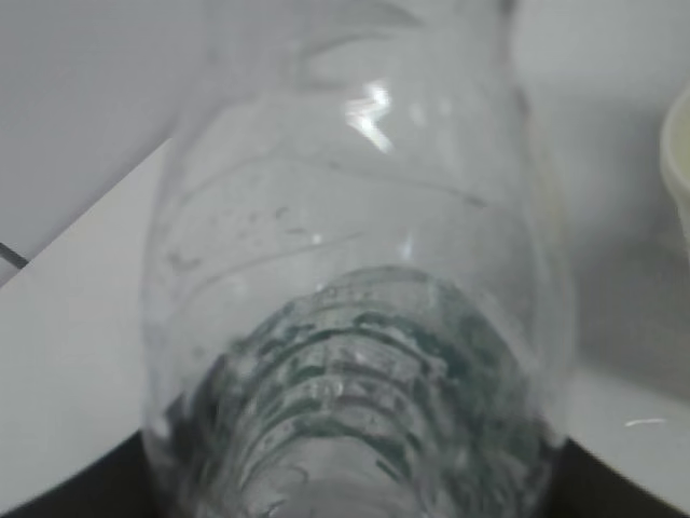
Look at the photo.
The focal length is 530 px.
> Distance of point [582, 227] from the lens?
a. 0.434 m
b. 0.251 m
b.
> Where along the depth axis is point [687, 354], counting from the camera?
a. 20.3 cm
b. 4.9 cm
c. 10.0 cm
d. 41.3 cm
a.
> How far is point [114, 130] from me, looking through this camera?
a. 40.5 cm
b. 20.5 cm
a.
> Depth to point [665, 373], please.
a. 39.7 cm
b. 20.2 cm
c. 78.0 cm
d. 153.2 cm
b.
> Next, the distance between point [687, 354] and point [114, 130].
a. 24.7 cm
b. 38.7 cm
b.
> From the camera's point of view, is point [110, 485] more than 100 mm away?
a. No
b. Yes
a.
